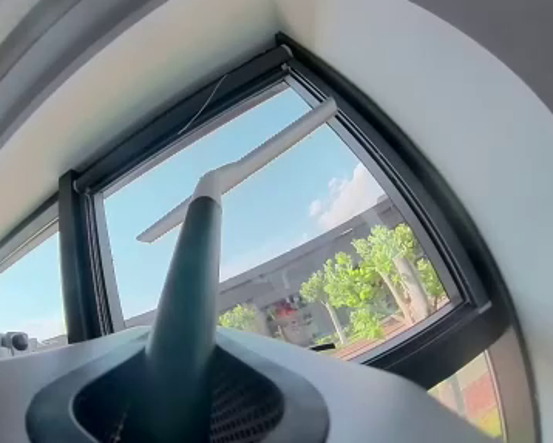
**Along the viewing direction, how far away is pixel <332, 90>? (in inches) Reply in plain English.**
The z-distance from the camera to pixel <332, 90> is 21.9 in.

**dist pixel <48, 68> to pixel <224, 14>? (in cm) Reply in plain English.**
Measured in 3D, the distance from pixel <48, 68> to pixel <224, 14> is 52.6 cm.

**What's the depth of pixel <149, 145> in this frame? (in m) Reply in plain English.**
The depth of pixel <149, 145> is 0.590 m.

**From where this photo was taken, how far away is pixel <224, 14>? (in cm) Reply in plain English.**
Pixel <224, 14> has a depth from the camera of 49.1 cm.

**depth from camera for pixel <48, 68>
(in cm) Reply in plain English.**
The distance between the lens and pixel <48, 68> is 37.2 cm.

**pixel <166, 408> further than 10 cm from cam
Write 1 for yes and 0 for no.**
0

